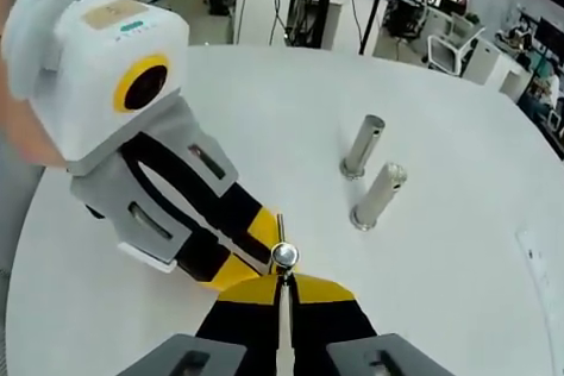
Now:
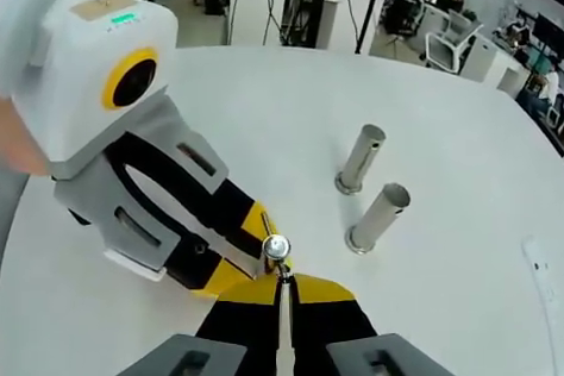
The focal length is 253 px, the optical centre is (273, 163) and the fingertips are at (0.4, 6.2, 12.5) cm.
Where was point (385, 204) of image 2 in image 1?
[385, 182]
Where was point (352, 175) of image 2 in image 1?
[356, 160]
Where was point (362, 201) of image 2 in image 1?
[365, 183]
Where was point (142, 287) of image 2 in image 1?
[152, 278]
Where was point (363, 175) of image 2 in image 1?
[366, 160]
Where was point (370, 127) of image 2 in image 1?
[371, 117]
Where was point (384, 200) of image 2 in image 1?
[384, 178]
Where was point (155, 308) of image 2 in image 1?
[164, 298]
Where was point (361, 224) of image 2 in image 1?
[363, 202]
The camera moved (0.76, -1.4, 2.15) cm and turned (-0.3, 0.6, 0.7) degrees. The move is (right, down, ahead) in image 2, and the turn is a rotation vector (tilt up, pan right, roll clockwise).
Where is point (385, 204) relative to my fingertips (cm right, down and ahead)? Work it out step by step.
Same point in image 1: (385, 182)
Lens distortion: too large to triangulate
Depth by eye ≈ 14.2 cm
Right of the camera ≈ 6.9 cm
Down from the camera ≈ 2.5 cm
Offset = (right, down, depth) − fingertips = (6.9, 2.5, 14.2) − (0.4, 6.2, 12.5) = (6.5, -3.7, 1.7) cm
Between the fingers? no
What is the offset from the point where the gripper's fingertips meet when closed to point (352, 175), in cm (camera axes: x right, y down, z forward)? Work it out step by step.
Same point in image 1: (356, 160)
Lens distortion: small
With the camera's turn undone = (356, 160) rotated by (0.3, -0.6, -0.7) degrees = (353, 158)
Parallax in y = 158 − 175 = -17 px
Pixels from centre = 158 − 163 = -5 px
Depth = (focal length × move down − pixels from centre × move ahead) ÷ parallax = (253 × (-1.4) − (-5) × 2.15) ÷ (-17) = (-354.2 − (-10.75)) ÷ (-17) = -343.45 ÷ (-17) = 20.2 cm
Right of the camera ≈ 6.6 cm
Down from the camera ≈ 1.0 cm
Offset = (right, down, depth) − fingertips = (6.6, 1.0, 20.2) − (0.4, 6.2, 12.5) = (6.2, -5.2, 7.7) cm
Between the fingers? no
